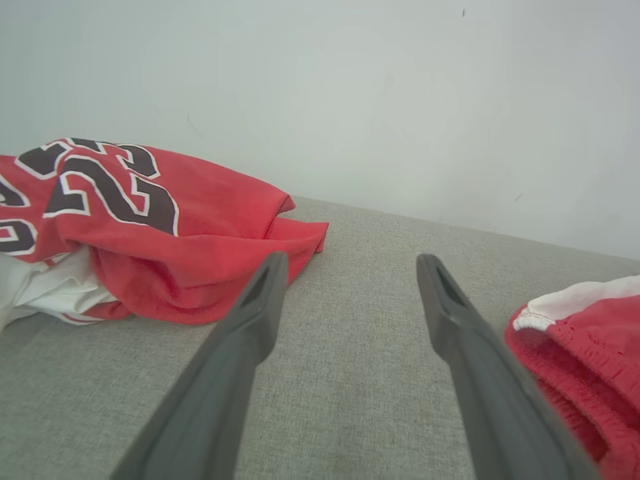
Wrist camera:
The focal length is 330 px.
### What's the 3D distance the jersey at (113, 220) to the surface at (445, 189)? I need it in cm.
approximately 50.7cm

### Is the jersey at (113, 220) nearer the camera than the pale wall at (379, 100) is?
yes

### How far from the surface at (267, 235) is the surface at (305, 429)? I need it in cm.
approximately 16.1cm

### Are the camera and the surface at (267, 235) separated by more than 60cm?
no

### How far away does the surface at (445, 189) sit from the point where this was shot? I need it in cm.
approximately 55.4cm

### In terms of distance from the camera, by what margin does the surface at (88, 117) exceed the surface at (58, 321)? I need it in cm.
approximately 38.6cm

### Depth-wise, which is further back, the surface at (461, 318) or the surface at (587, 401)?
the surface at (587, 401)

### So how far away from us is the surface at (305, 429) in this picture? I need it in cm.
approximately 16.5cm

